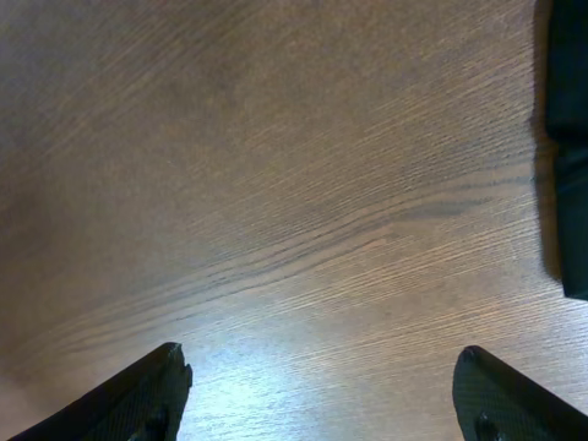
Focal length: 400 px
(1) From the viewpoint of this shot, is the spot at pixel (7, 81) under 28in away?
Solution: yes
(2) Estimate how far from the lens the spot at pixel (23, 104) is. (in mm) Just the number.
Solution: 347
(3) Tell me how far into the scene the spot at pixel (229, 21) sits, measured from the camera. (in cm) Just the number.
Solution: 26.2
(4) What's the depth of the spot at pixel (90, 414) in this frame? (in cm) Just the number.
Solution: 6.3
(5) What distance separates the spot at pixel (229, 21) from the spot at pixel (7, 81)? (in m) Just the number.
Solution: 0.214
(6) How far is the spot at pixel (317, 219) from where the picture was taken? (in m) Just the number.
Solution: 0.285
